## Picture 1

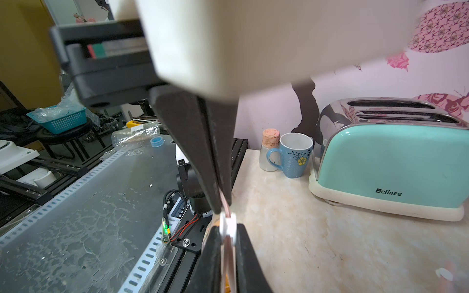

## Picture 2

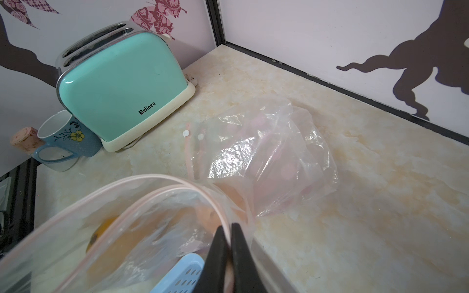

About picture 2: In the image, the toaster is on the left.
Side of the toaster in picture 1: right.
